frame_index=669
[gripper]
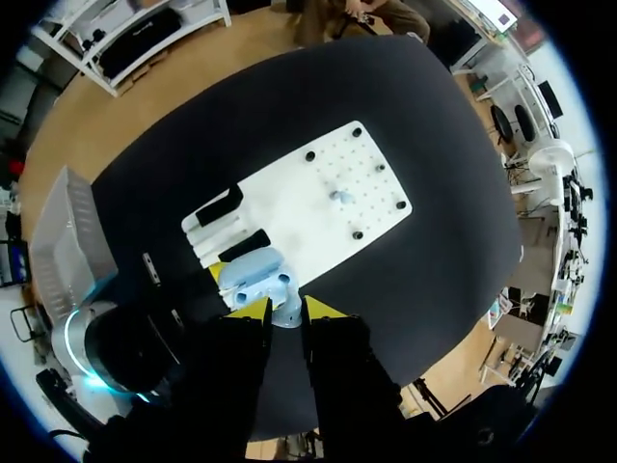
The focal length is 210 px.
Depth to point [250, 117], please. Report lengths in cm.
~26.7cm
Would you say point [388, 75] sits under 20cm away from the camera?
no
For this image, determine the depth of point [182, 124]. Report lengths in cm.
~26.3cm
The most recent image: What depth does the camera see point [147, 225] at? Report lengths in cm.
~25.7cm
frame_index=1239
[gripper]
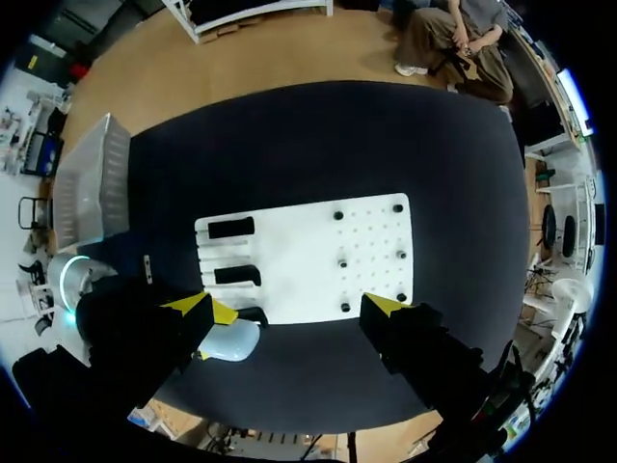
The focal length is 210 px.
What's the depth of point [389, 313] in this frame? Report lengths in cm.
~7.2cm
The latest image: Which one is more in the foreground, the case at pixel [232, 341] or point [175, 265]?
the case at pixel [232, 341]
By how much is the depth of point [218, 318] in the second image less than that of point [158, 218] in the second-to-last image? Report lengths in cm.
10.7cm
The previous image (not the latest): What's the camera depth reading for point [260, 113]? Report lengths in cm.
~26.8cm
